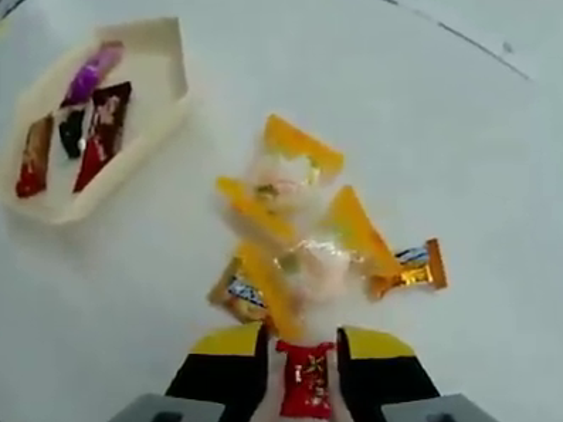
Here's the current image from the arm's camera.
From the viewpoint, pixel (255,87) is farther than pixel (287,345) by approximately 3.1 in.
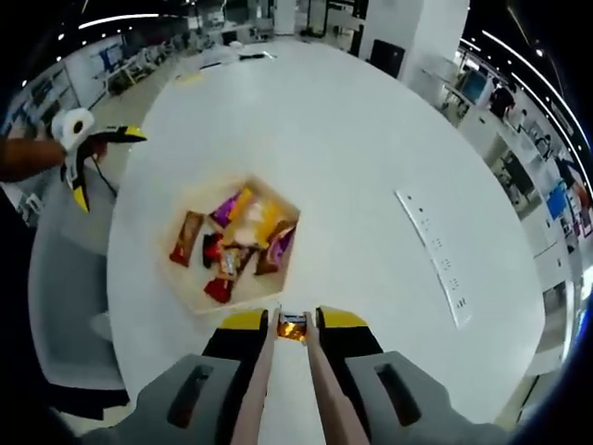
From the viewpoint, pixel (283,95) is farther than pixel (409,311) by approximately 10.6 in.
